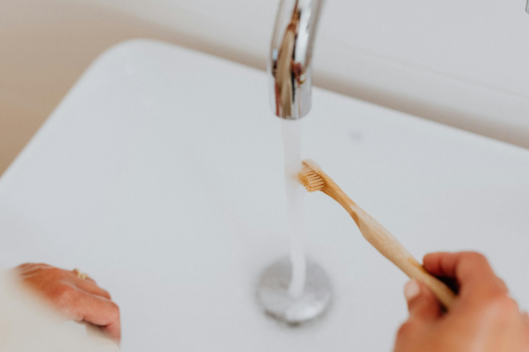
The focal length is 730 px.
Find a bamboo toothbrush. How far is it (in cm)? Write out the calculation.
Position in the image: (374, 231)
Edges: (303, 165), (452, 303)
Apparent size = √((452 - 303)² + (303 - 165)²) = 203 px
Actual size ≈ 13.5 cm
Depth = focal length · actual size / apparent size = 730 · 13.5 / 203 = 48.5 cm
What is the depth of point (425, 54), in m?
0.64
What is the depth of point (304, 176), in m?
0.56
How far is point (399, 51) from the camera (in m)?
0.65
